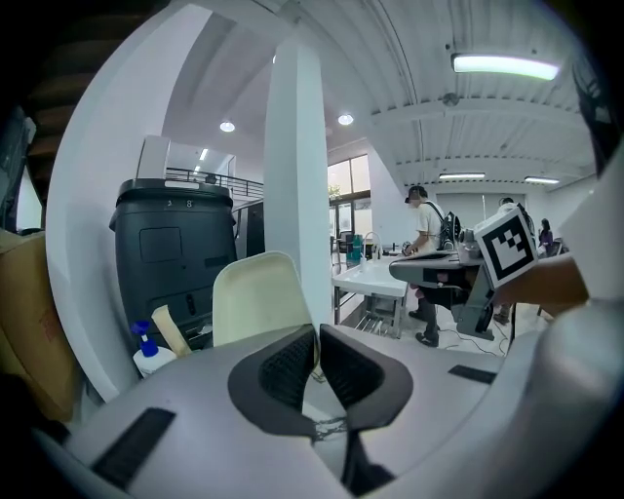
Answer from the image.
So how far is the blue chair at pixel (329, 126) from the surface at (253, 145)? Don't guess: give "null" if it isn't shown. null
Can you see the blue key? No
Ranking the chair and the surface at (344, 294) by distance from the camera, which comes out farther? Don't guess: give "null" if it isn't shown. The surface at (344, 294)
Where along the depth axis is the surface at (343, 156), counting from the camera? 17.1 feet
